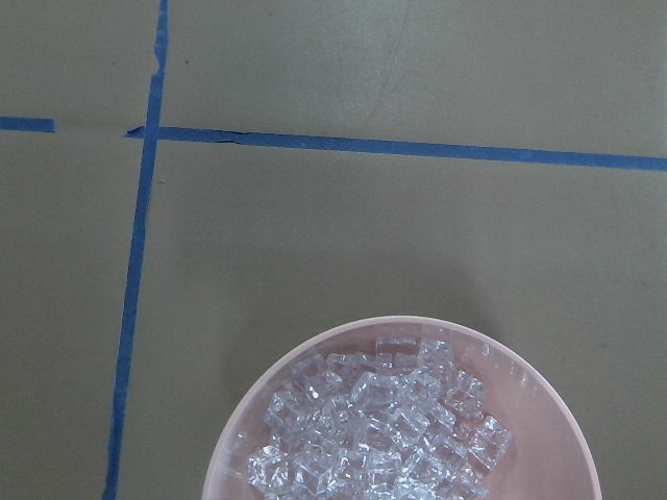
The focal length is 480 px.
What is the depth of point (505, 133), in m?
0.372
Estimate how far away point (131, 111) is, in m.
0.365
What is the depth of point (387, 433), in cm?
29.3
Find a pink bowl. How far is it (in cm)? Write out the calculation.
Pixel: (562, 439)
Edge pixels: (236, 408), (567, 408)
Span in pixels = 567 − 236 = 331 px
Real span ≈ 17.1 cm
Depth = focal length × real span ÷ span in pixels = 480 × 17.1 ÷ 331 = 24.8 cm
